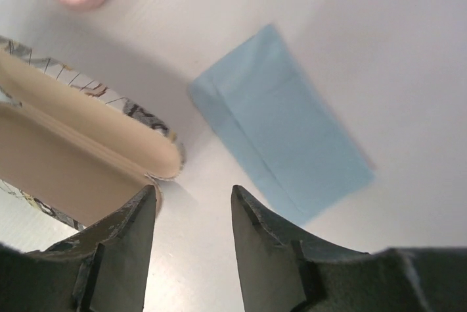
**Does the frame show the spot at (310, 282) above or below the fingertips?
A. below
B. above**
A

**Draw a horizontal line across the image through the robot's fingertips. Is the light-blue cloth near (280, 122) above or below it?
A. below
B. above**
B

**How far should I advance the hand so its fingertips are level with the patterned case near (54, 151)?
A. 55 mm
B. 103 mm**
A

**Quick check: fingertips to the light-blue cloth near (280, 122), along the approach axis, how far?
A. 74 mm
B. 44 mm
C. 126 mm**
A

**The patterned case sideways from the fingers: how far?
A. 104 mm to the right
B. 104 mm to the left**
B

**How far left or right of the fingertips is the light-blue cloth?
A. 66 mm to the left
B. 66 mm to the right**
B

